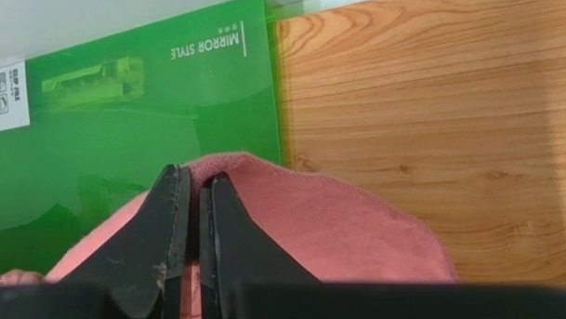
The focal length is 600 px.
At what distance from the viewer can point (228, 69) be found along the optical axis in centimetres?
37.1

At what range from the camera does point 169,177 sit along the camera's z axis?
0.134 metres

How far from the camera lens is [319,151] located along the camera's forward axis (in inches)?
13.83

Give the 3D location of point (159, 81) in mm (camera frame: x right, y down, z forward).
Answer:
(-84, -53, 397)

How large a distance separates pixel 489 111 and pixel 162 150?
205 millimetres

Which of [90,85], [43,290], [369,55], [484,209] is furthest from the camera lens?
[90,85]

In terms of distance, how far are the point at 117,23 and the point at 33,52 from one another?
0.095m

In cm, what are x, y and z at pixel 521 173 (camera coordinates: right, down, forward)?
(11.1, 0.6, 30.1)

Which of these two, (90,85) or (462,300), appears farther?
(90,85)

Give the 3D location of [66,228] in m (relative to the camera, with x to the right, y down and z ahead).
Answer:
(-0.166, 0.053, 0.446)

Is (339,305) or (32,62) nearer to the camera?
(339,305)

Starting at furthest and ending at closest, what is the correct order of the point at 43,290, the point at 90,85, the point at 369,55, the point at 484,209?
the point at 90,85, the point at 369,55, the point at 484,209, the point at 43,290

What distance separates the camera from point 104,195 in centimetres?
42.6

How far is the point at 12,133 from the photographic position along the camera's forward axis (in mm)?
473

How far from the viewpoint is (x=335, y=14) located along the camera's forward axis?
348mm

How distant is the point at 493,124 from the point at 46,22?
273 millimetres

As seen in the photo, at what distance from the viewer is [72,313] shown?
0.034 metres

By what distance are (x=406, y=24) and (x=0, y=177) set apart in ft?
1.163

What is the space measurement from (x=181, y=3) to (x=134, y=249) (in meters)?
0.294

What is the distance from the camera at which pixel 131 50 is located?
406 millimetres

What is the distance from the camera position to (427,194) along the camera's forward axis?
322 millimetres

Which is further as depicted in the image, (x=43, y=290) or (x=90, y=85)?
(x=90, y=85)
